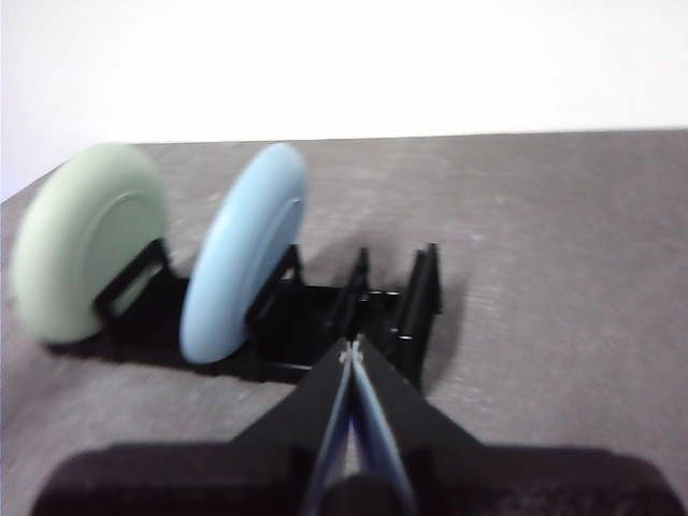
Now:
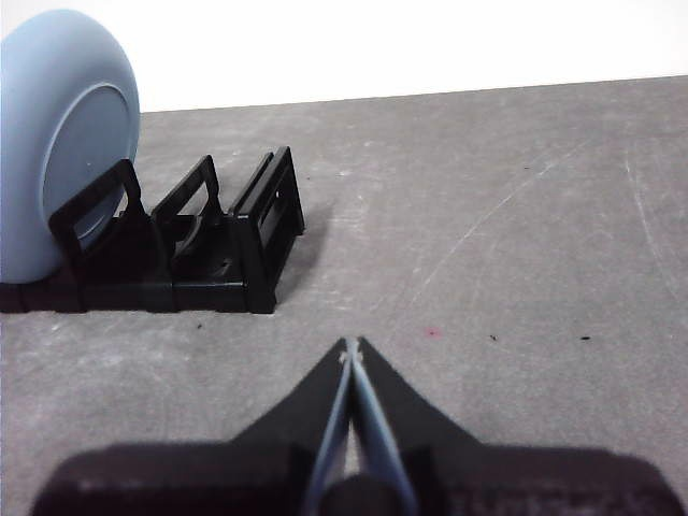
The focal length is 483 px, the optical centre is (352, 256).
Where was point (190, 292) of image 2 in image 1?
hidden
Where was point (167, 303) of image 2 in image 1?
hidden
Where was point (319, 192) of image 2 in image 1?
[453, 261]
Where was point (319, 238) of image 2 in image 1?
[457, 320]
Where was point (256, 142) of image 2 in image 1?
[389, 189]
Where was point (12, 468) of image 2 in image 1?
out of view
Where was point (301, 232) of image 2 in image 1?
[439, 311]
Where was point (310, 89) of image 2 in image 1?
[438, 124]
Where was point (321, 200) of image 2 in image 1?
[456, 271]
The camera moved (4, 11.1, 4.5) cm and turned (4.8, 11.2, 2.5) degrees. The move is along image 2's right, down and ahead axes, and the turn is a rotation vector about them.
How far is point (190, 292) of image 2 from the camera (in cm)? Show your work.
In image 1: hidden, so can't triangulate
Depth ~ 34.3 cm
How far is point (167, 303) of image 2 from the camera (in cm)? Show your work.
In image 1: hidden, so can't triangulate
Depth ~ 34.7 cm
